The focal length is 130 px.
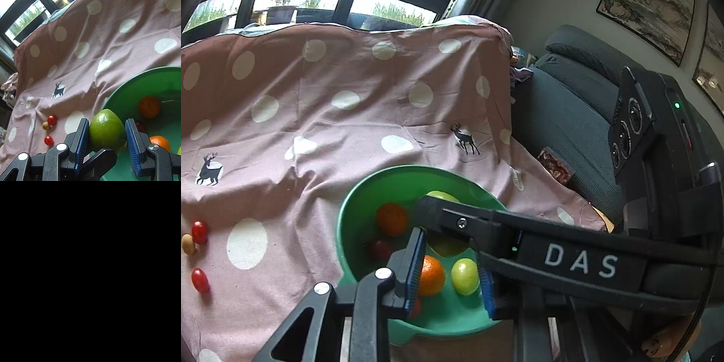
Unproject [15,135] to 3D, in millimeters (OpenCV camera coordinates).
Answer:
(-342, 200, 505)

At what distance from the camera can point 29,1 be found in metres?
0.950

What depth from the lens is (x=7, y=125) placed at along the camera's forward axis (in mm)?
1581

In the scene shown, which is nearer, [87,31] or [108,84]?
[108,84]

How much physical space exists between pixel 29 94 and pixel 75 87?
32.8 cm

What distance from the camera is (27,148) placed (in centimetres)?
36.3

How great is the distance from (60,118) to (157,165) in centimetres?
36.7

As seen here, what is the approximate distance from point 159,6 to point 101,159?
49.9 centimetres

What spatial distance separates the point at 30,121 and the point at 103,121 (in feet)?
1.518

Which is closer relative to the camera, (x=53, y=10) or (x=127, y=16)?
(x=127, y=16)

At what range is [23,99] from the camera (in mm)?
642

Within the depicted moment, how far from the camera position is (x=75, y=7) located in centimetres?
52.1

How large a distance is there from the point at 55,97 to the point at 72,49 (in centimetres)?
22.3

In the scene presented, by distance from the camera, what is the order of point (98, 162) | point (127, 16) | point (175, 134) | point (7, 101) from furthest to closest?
point (7, 101) > point (127, 16) > point (175, 134) > point (98, 162)

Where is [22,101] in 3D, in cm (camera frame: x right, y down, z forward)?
(-36.1, 6.0, 63.9)

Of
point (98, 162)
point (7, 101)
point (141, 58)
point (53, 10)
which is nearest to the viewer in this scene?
point (98, 162)

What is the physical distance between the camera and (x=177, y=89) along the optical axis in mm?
206

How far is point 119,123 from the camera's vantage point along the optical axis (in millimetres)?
114

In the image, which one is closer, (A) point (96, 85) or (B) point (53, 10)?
(A) point (96, 85)

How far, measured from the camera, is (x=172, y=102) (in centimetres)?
21.4

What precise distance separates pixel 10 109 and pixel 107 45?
4.809ft

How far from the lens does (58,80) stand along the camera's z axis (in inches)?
21.40

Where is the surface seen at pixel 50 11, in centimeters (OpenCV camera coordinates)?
(-39.9, -72.9, 105.4)
